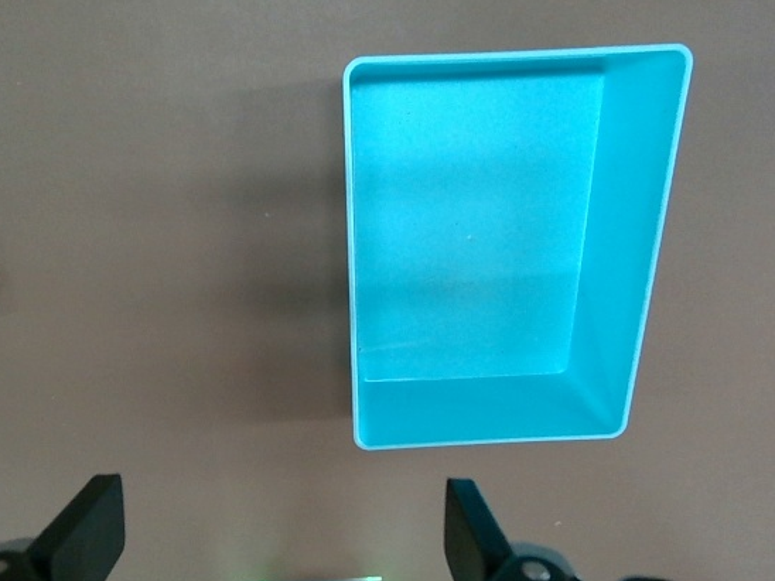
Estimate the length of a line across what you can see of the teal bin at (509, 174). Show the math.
Real size ≈ 25.6 cm
Opposite edges: (350, 252), (659, 242)
Size in pixels = √((659 - 350)² + (252 - 242)²) = 309 px
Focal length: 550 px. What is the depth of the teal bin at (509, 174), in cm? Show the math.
Distance = focal length · real size / size in pixels = 550 · 25.6 / 309 = 45.6 cm
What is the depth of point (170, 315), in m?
0.542
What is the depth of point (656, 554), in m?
0.663
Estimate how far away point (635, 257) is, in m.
0.444
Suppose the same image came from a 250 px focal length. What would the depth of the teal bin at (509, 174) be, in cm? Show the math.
Distance = focal length · real size / size in pixels = 250 · 25.6 / 309 = 20.7 cm
